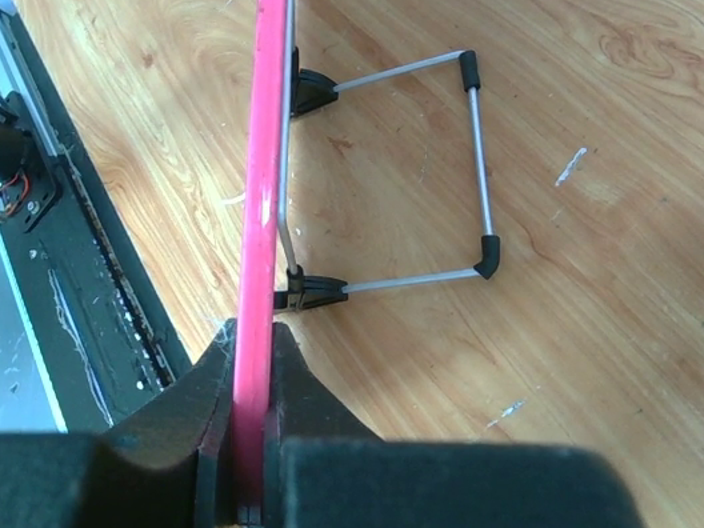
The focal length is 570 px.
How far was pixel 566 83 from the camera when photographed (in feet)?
1.164

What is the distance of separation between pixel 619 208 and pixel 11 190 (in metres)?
0.596

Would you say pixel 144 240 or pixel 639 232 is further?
pixel 144 240

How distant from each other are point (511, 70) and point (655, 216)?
125mm

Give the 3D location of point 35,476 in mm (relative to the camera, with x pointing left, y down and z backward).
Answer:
(18, 12, -30)

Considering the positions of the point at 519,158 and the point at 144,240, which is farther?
the point at 144,240

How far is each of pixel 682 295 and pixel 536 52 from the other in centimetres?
16.6

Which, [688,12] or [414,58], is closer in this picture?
[688,12]

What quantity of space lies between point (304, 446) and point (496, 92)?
372mm

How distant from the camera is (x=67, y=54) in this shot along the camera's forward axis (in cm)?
63.4

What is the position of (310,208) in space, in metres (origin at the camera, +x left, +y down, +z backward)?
(0.032, -0.041, -0.423)

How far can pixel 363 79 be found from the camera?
1.378 ft

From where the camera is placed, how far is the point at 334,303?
0.394 metres

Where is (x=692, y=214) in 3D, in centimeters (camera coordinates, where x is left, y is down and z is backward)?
(-17.1, -2.5, -31.2)

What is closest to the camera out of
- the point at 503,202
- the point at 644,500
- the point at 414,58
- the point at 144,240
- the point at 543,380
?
the point at 644,500

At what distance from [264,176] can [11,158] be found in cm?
61.0

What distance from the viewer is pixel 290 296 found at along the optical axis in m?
0.392

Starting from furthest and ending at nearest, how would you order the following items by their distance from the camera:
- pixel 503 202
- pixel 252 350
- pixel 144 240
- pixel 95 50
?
1. pixel 95 50
2. pixel 144 240
3. pixel 503 202
4. pixel 252 350

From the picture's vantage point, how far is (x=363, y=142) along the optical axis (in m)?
0.412

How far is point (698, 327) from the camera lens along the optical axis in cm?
30.1

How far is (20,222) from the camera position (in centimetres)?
59.9

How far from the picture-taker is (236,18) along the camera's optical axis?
0.507 metres

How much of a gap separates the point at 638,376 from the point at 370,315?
15.5 centimetres
